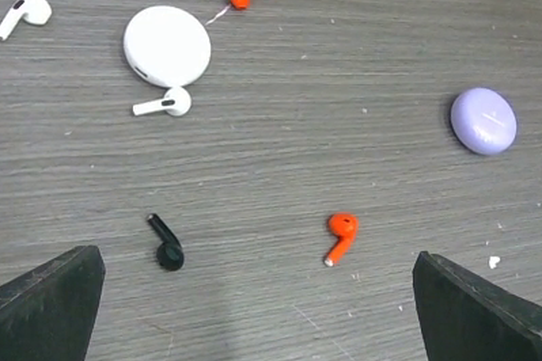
> Which piece, right or left, would the black earbud @ column 166, row 246 land in if the picture were sliced top to bottom at a point between the red earbud @ column 341, row 234 and the black earbud @ column 166, row 246?
left
> If the photo were rotated 90 degrees clockwise, which would be further right: the white earbud @ column 163, row 103 or the black earbud @ column 166, row 246?
the white earbud
> Where would the white earbud @ column 163, row 103 land, top or bottom, once the image is given a quarter-turn clockwise?
top
> Is a left pan the correct fix for the lilac case @ column 484, row 120 being off-centre?
no
